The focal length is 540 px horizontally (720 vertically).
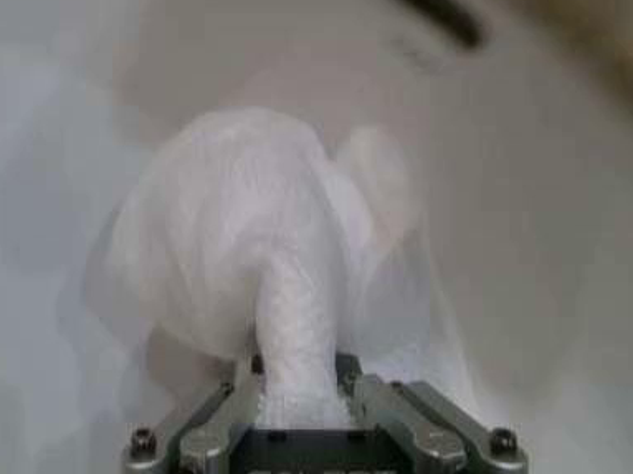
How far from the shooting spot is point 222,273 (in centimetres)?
18.7

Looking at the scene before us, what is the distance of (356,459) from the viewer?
13.9 cm

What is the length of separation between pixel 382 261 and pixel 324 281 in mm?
41

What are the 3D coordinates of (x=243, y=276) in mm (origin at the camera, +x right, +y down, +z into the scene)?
(-25, 10, 184)

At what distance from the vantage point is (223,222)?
18.8 centimetres

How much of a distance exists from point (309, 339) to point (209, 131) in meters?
0.073

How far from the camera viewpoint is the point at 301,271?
177 millimetres

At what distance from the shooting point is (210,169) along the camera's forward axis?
19.7 centimetres

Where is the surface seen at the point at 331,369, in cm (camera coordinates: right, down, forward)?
(0.4, 3.1, 17.0)

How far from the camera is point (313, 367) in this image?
0.166m

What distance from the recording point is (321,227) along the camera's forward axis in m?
0.188

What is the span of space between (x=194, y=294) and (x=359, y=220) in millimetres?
67

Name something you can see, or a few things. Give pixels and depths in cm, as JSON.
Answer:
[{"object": "towel", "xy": [257, 245], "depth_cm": 18.3}]

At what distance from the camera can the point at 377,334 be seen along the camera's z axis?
0.694 feet
